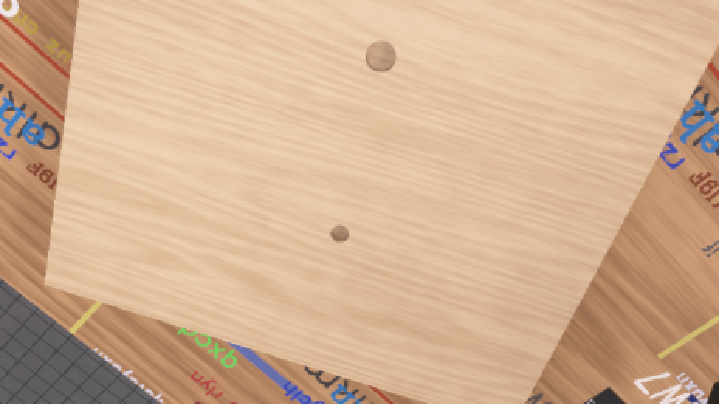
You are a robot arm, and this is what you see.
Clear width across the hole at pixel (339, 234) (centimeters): 0.7
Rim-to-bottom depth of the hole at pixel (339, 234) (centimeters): 0.5
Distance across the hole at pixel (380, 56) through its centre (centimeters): 1.1
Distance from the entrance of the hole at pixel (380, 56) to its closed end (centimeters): 0.5
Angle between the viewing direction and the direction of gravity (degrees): 22
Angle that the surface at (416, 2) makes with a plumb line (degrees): 90
